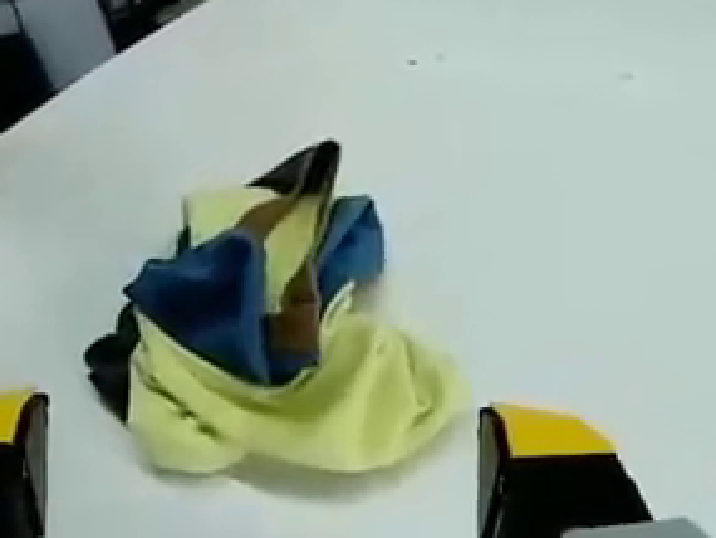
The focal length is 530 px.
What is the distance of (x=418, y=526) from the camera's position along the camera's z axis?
210 mm

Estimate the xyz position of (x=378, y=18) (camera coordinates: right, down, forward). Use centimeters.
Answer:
(3.6, -33.0, 65.4)

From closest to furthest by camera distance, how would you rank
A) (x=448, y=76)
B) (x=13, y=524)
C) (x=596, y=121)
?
(x=13, y=524) → (x=596, y=121) → (x=448, y=76)

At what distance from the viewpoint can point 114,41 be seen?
1.91 metres

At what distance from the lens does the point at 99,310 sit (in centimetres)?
32.0

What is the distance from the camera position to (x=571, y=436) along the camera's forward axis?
0.309 feet

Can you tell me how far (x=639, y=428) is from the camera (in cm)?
22.4

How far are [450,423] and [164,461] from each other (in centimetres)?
13.5

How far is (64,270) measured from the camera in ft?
1.16

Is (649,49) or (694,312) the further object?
(649,49)

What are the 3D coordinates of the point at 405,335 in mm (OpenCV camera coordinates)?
(26, 35, 279)

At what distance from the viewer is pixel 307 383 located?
234mm

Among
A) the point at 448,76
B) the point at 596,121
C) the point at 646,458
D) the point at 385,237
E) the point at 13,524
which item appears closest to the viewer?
the point at 13,524

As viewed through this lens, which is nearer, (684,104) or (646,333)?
(646,333)

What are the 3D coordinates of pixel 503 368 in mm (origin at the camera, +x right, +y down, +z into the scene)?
(75, 52, 263)

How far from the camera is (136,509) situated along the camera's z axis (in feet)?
0.72

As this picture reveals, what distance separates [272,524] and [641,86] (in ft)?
1.56

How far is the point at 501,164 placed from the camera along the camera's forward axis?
1.263 ft

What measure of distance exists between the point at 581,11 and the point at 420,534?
2.121 ft

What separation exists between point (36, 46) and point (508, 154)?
2459 mm

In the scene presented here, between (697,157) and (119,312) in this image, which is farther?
(697,157)

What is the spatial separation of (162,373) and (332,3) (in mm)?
679

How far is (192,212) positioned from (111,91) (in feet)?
1.38
